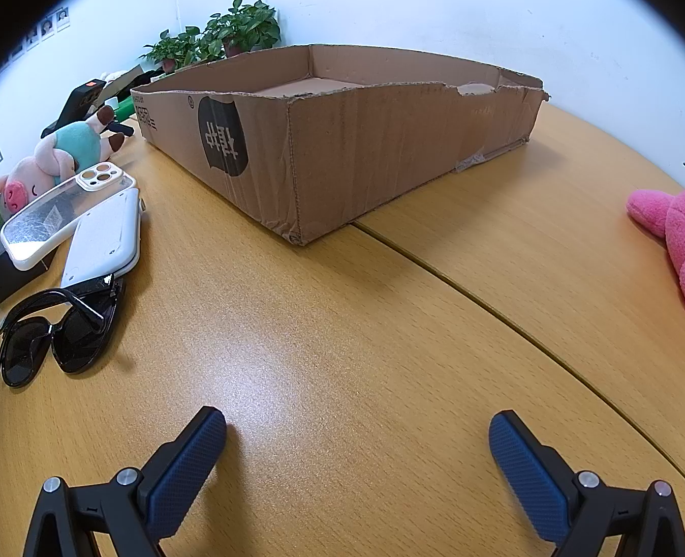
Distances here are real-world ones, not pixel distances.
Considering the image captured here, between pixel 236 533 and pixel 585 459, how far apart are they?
164mm

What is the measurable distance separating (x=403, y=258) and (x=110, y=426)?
192 millimetres

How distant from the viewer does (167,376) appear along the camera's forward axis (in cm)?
13.5

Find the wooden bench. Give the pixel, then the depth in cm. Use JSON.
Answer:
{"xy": [354, 332], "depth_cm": 15.1}

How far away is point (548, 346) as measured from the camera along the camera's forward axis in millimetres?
143

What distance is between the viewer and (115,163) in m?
0.333

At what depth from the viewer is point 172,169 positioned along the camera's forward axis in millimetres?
283

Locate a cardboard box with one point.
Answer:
[354,134]

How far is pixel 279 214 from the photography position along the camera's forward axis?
0.578 feet

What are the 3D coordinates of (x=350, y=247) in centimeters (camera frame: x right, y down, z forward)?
(0.5, -1.9, 19.2)

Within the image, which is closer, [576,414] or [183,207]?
[576,414]

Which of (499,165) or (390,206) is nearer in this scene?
(390,206)

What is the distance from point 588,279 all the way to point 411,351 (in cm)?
15.7

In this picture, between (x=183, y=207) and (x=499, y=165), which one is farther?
(x=499, y=165)

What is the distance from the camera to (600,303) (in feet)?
0.535

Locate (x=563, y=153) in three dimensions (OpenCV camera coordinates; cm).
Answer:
(31.6, -19.6, 34.6)

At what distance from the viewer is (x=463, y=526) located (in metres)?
0.087

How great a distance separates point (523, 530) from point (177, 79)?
22.01 inches

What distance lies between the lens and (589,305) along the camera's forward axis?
0.162 metres
